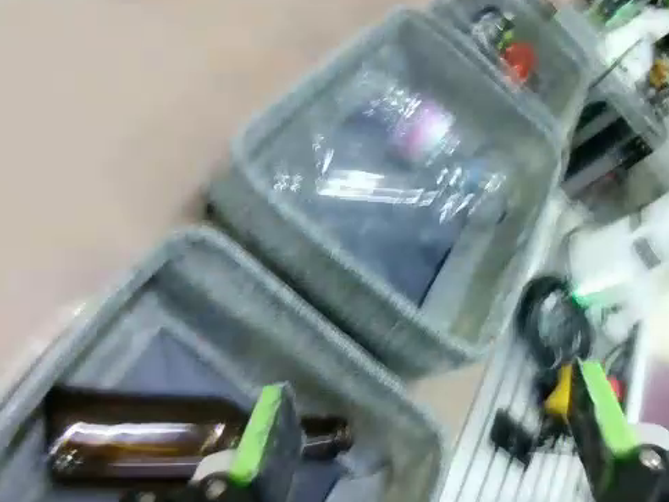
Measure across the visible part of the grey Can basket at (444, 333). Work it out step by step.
Real span ≈ 22.3 cm
Edge pixels: (293, 90), (517, 282)
Span in the image = sqrt((517 - 293)^2 + (282 - 90)^2) = 295 px
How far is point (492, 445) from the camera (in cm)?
61.5
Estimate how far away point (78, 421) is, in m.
0.205
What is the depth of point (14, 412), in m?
0.170
